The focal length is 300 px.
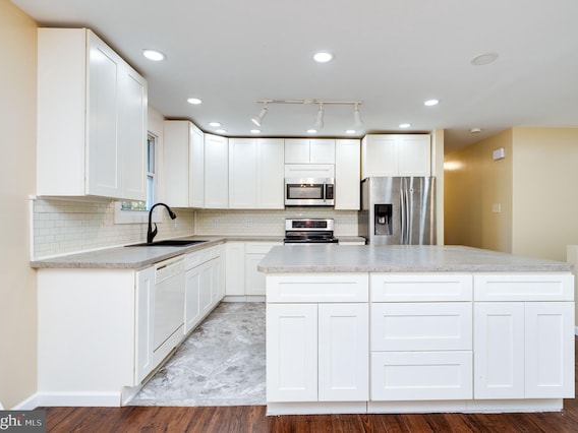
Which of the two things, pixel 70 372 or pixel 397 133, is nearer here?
pixel 70 372

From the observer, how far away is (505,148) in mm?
3907

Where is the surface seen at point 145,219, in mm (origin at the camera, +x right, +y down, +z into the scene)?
(-1554, 28, 3311)

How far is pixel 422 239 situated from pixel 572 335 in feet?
7.11

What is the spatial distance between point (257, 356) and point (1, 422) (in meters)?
1.58

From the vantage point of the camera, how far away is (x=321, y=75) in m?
2.47

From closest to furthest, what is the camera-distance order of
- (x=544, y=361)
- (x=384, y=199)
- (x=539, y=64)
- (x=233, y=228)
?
(x=544, y=361)
(x=539, y=64)
(x=384, y=199)
(x=233, y=228)

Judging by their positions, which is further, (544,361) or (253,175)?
(253,175)

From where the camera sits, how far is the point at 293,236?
4430 mm

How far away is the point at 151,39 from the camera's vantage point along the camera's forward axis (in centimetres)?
203

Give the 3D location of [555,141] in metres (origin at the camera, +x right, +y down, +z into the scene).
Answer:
(3.45, -0.97, 3.73)

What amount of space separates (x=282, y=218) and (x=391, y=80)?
2710 mm

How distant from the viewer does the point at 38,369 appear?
1.94 m

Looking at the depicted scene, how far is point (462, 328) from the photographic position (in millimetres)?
1748

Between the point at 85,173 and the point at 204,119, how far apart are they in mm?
1993

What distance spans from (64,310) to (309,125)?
10.1ft

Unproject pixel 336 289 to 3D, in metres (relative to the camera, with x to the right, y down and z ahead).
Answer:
(0.28, 0.43, 1.77)

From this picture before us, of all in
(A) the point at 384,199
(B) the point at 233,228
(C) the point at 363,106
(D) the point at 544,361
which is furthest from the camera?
(B) the point at 233,228

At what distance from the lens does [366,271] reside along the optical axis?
5.74 ft

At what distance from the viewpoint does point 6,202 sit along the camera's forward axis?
1758 mm

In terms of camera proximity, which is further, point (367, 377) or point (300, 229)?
point (300, 229)

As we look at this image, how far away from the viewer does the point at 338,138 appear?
172 inches

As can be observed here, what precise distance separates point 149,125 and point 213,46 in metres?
1.66
